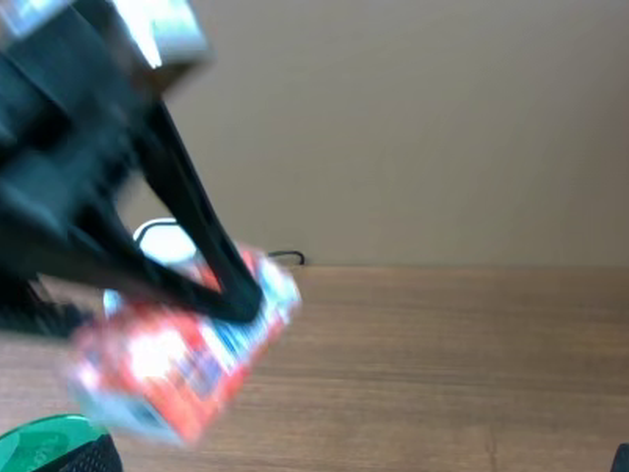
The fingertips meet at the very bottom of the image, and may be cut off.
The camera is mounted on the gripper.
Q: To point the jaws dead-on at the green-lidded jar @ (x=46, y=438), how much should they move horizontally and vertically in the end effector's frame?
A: left: 0.158 meters, then down: 0.104 meters
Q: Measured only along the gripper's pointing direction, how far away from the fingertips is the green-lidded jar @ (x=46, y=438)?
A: 0.122 meters
